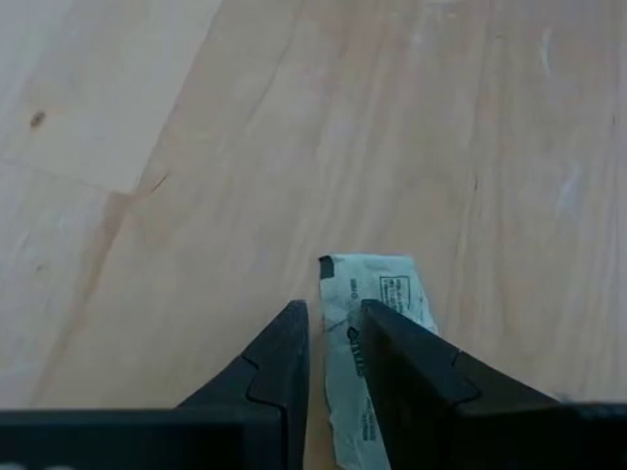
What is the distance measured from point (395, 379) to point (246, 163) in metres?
0.073

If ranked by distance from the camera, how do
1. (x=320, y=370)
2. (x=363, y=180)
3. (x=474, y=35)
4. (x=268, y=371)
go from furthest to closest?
1. (x=474, y=35)
2. (x=363, y=180)
3. (x=320, y=370)
4. (x=268, y=371)

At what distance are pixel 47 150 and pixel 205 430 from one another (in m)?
0.114

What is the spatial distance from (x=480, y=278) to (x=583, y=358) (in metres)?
0.033

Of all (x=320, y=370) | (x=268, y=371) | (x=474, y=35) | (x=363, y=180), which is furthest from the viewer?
(x=474, y=35)

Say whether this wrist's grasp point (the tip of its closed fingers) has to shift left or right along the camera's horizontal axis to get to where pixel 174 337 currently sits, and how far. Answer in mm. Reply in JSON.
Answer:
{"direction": "left", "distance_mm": 39}

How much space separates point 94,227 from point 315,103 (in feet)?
0.246

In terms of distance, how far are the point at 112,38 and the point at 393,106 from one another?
0.093m

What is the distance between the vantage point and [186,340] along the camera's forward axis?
0.341ft

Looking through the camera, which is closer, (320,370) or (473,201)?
(320,370)

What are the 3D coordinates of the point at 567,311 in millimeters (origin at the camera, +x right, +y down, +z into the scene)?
(70, 21, 119)

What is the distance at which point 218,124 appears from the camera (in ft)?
0.415

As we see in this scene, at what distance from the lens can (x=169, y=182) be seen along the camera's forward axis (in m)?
0.118

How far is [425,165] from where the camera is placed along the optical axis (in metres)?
0.130

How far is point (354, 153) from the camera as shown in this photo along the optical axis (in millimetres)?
129

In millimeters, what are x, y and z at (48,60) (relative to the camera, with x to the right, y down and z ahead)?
(-83, -55, 127)

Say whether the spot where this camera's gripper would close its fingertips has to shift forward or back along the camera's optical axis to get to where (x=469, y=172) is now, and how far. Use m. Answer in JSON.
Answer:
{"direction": "forward", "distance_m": 0.022}

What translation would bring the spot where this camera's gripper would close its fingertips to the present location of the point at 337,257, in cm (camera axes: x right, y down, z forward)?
(0.2, -1.4, 0.5)

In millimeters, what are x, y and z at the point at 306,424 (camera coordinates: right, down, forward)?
(-2, 45, 100)

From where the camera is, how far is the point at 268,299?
11.0cm

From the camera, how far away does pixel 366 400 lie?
0.334 ft

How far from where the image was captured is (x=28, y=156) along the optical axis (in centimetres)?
11.6

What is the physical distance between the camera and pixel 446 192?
128 millimetres

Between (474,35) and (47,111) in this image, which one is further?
(474,35)

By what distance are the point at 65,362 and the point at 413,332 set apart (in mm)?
82

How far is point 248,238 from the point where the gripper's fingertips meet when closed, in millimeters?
30

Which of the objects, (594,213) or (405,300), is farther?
(594,213)
